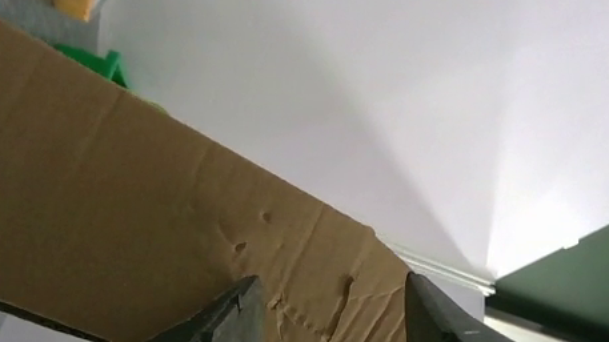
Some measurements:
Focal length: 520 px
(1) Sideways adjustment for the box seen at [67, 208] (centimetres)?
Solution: Probably 6.5 cm to the left.
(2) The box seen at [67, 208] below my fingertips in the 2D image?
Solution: No.
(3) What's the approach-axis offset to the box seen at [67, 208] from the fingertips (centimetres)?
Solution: Something like 0.8 cm.
